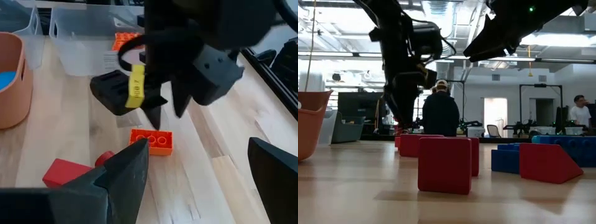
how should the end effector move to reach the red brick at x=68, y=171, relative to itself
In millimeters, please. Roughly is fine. left by 142, down by 96 and forward by 106
